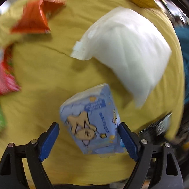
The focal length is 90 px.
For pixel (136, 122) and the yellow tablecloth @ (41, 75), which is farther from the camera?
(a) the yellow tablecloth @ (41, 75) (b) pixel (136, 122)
(b) pixel (136, 122)
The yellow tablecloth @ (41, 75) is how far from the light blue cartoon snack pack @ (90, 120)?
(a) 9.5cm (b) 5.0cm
(a) 9.5cm
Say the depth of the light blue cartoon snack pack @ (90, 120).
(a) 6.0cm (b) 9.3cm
(b) 9.3cm
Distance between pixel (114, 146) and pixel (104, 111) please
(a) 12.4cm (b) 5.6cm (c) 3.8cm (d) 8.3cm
(b) 5.6cm
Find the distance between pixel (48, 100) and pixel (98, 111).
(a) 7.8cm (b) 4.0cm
(a) 7.8cm
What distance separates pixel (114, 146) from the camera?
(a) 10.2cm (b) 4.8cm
(a) 10.2cm
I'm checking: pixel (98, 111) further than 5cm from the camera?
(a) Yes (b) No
(a) Yes
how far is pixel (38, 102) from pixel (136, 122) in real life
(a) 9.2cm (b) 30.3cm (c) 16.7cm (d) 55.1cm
(c) 16.7cm
